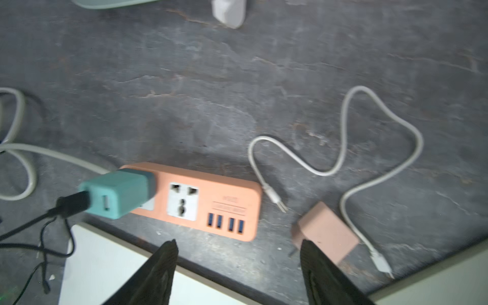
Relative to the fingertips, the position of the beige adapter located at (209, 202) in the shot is higher.
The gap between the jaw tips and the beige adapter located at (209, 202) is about 8.1 cm.
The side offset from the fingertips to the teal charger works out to 9.8 cm left.
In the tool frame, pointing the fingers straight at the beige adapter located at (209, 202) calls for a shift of 3.1 cm left and 3.0 cm down.
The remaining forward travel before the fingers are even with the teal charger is 4.9 cm.
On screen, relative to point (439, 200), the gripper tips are lower.
